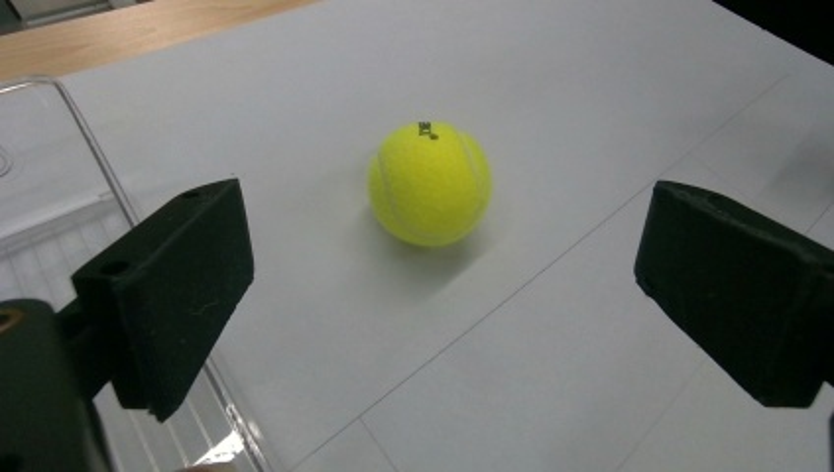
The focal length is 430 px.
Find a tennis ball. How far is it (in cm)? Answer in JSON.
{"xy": [429, 183], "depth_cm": 20.1}
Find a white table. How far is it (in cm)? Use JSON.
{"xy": [608, 109], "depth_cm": 34.3}
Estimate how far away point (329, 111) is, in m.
0.298
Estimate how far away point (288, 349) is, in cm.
20.6
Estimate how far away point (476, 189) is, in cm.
21.0
